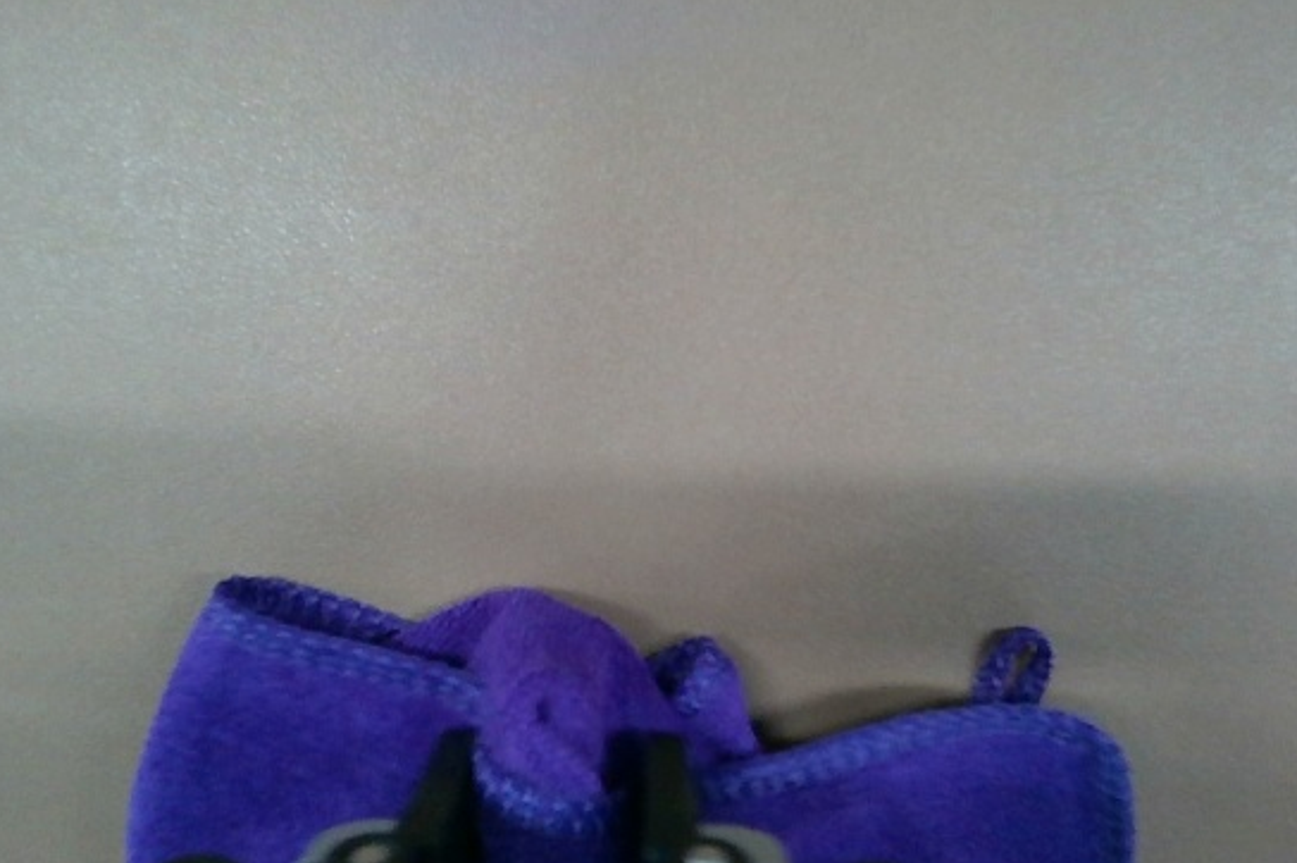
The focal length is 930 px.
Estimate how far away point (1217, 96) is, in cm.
15.6
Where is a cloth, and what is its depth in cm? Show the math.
Pixel: (311, 699)
Opposite edges: (135, 788), (1131, 831)
Size in the image = √((1131 − 135)² + (831 − 788)²) = 997 px
Physical size ≈ 16.3 cm
Depth = focal length × physical size ÷ size in the image = 930 × 16.3 ÷ 997 = 15.2 cm
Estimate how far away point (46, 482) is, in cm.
16.8
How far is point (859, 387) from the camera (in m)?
0.162
